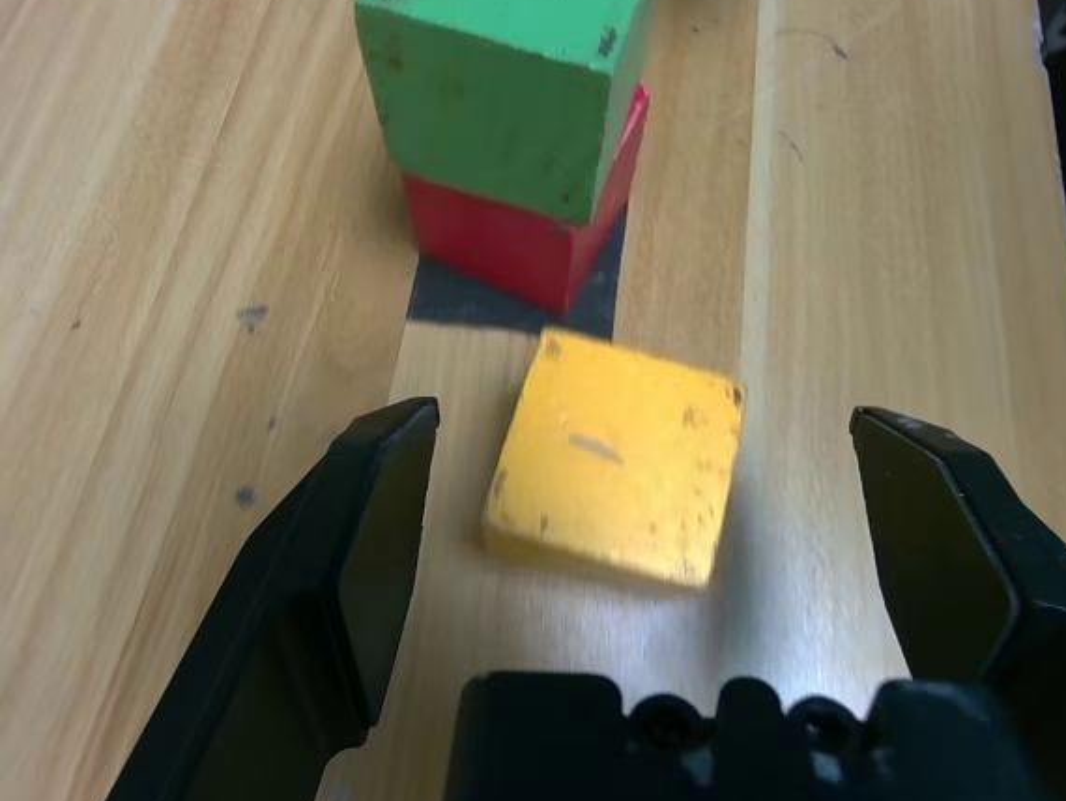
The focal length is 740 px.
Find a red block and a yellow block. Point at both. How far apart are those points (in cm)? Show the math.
Red block: at (520, 251), depth ≈ 15.8 cm
Yellow block: at (612, 476), depth ≈ 12.6 cm
Gap in the image plane ≈ 4.8 cm
Depth gap = 15.8 - 12.6 = 3.2 cm
Straight-line distance = √(gap in the image plane² + depth gap²) = √(4.8² + 3.2²) = 5.8 cm
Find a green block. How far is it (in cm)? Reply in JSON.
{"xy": [500, 45], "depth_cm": 10.8}
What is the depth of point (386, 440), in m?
0.098
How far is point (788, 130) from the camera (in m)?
0.206
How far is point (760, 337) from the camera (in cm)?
18.1
